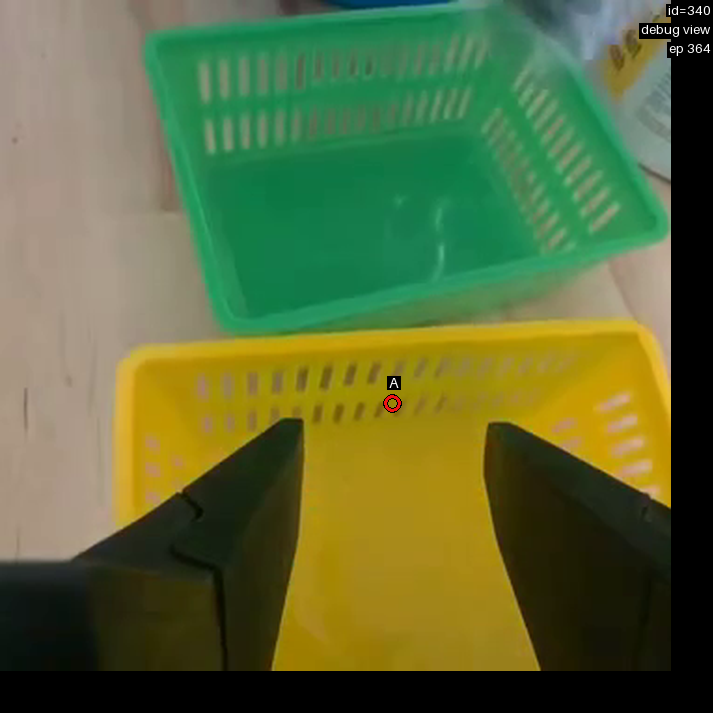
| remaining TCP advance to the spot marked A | 8.0 cm |
